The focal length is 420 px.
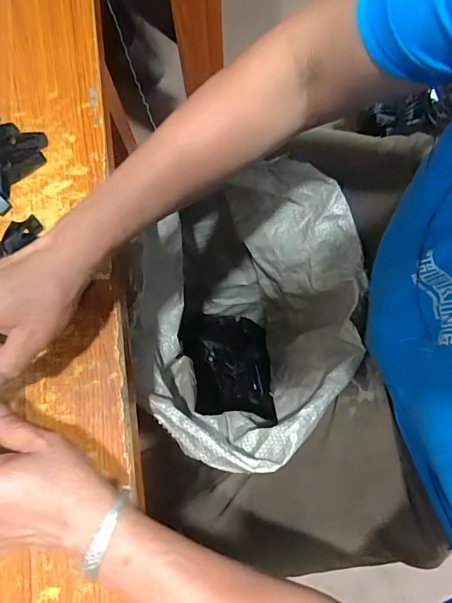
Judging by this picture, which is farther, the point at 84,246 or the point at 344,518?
the point at 344,518

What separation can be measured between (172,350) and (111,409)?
197 mm

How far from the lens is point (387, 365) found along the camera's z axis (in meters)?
0.43

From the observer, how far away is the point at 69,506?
27.6 centimetres

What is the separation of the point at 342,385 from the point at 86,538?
0.29 metres

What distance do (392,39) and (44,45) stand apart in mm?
368

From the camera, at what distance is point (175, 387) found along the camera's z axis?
0.57 m

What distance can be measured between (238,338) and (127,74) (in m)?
0.65

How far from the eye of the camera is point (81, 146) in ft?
1.36

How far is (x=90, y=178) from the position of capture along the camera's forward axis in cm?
40.8

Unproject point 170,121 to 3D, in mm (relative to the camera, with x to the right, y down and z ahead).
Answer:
(-41, -134, 308)

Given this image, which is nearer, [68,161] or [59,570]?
[59,570]

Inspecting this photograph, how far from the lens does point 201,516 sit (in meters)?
0.46

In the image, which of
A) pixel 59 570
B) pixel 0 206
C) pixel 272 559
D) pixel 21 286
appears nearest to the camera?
pixel 21 286

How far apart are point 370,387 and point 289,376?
11.0cm

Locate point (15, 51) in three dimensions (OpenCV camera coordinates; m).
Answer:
(-0.225, -0.267, 0.442)

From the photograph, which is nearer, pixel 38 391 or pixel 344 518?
pixel 38 391

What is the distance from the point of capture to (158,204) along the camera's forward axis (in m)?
0.30

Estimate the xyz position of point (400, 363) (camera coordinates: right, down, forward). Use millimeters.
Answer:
(164, 58, 394)

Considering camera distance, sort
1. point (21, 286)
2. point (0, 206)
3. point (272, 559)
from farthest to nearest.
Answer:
point (272, 559) → point (0, 206) → point (21, 286)

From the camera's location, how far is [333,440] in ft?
1.50

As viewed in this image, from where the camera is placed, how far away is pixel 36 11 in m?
0.45

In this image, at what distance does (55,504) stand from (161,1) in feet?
3.78
